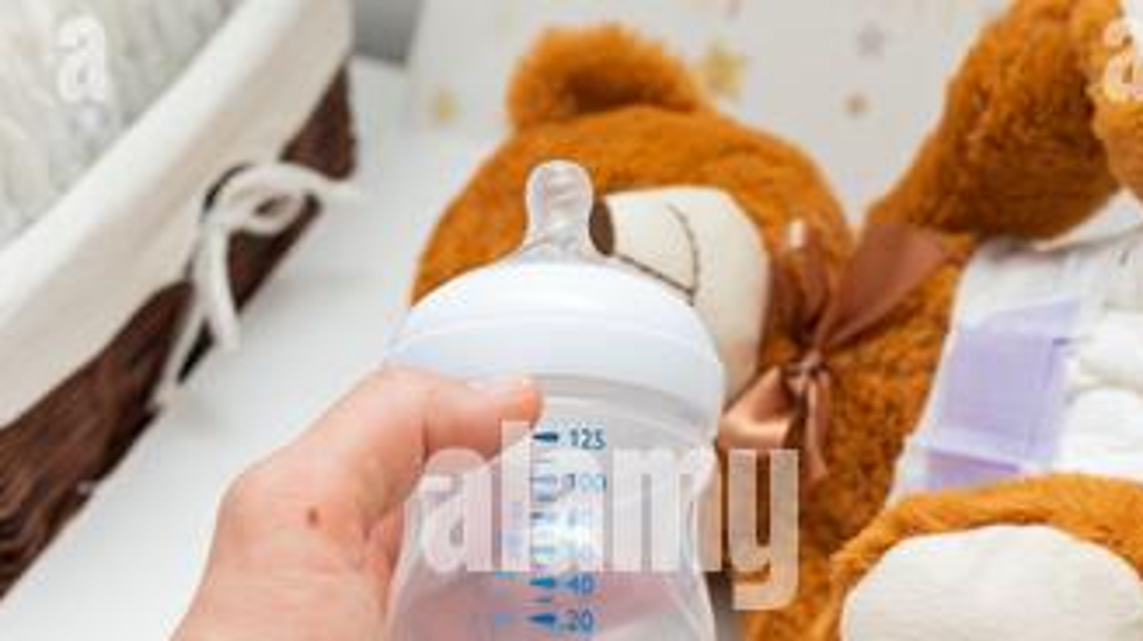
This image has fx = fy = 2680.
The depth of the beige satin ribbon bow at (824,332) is 74.1 centimetres.
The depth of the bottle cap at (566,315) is 58.0 centimetres.
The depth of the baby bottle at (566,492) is 59.9 centimetres.
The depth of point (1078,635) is 62.9 centimetres.
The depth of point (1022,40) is 71.9 centimetres.
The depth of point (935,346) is 72.8 centimetres.
